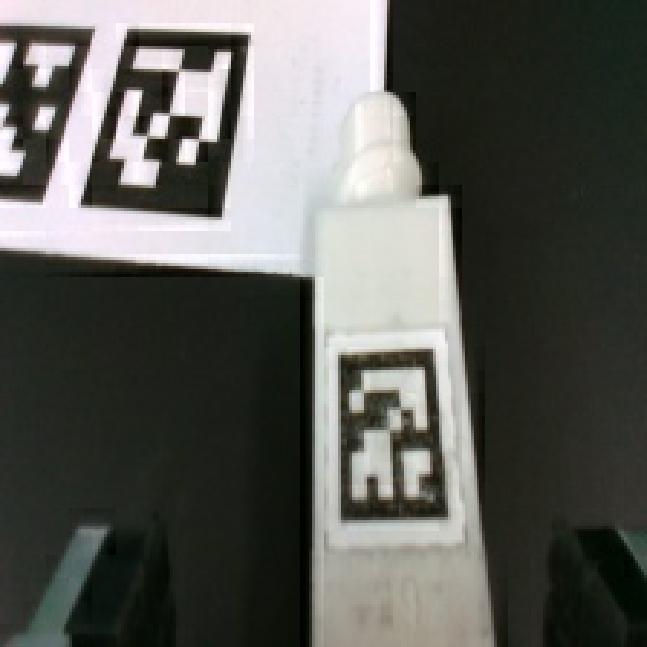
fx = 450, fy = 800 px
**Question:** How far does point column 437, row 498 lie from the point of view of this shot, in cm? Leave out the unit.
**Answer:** 8.3

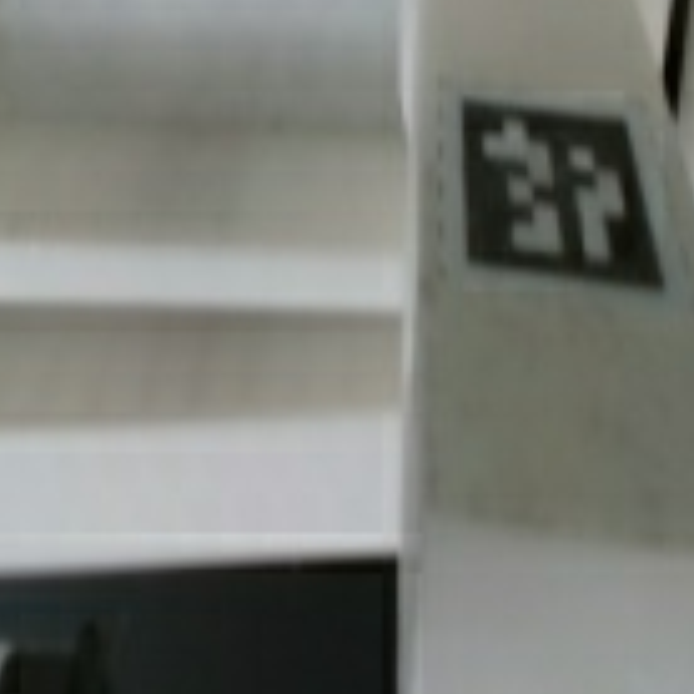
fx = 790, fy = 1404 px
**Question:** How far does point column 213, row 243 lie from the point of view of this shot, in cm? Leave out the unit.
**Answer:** 14.3

